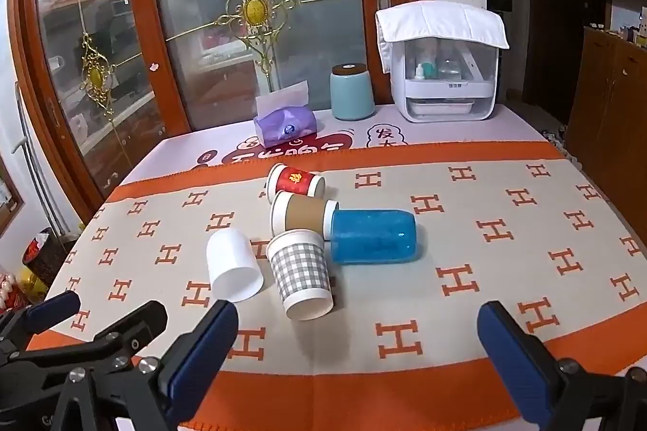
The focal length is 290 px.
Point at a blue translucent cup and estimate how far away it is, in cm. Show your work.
Pixel: (363, 237)
Endpoints: (331, 237), (416, 237)
Size in the image = 416 − 331 = 85 px
True size ≈ 10.1 cm
Distance = focal length × true size ÷ size in the image = 290 × 10.1 ÷ 85 = 34.5 cm
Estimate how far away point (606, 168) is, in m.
1.435
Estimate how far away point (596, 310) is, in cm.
26.9
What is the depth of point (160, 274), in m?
0.377
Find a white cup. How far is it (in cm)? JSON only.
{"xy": [235, 276], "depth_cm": 31.9}
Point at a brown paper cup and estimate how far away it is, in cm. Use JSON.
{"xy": [294, 211], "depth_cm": 37.5}
